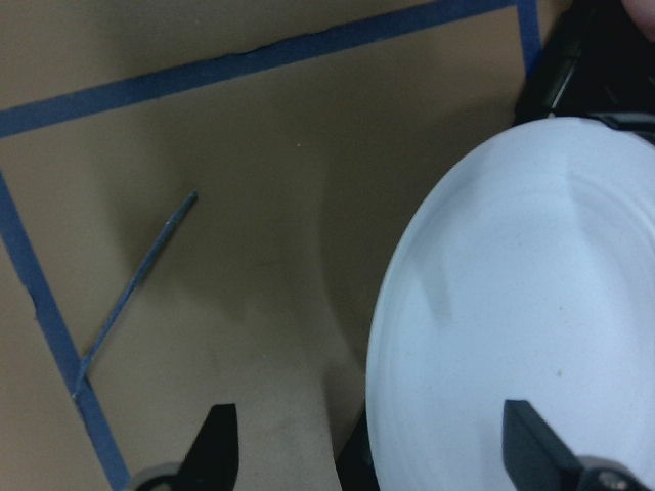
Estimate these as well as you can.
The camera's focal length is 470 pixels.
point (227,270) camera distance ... 8.0 in
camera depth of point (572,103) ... 8.4 in
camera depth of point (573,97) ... 8.4 in
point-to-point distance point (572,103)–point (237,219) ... 6.2 in
